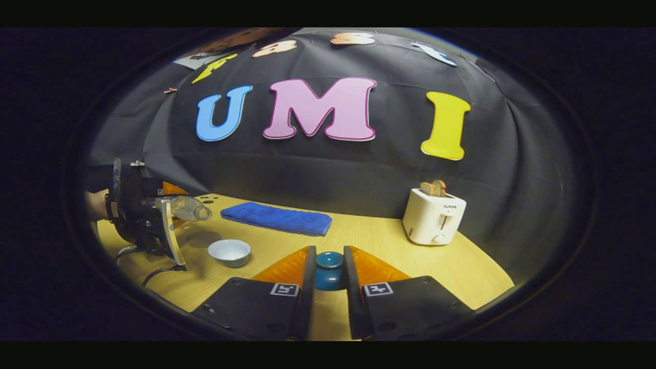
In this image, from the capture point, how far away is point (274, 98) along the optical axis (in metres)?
0.418

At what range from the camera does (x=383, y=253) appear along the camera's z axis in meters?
0.320

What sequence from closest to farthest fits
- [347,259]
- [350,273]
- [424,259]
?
[350,273] → [347,259] → [424,259]

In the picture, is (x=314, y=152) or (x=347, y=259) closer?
(x=347, y=259)

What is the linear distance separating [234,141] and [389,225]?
0.705 meters

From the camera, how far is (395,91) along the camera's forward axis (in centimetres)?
34.9

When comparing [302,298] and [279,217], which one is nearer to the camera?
[302,298]

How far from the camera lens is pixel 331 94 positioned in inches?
15.38

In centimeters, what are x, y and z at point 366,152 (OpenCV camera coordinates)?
(12.1, -15.7, 46.4)

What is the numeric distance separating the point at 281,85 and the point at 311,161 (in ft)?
1.205

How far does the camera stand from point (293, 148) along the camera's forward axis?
0.494 meters

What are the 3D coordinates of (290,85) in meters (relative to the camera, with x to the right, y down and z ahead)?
(-0.135, -0.449, 0.387)

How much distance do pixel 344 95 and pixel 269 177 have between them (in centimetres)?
43.0

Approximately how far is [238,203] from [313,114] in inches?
19.93

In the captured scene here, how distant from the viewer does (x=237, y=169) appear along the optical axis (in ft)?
1.876

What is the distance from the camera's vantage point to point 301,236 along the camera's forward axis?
1.281ft

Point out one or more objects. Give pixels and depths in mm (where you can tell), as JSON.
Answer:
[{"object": "blue towel", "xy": [277, 219], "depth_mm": 453}, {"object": "teacup", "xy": [229, 252], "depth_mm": 240}, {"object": "desk", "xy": [389, 246], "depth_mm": 353}, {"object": "white toaster", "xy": [433, 219], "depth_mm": 315}, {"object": "bottle", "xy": [190, 209]}]

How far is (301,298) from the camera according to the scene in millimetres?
61
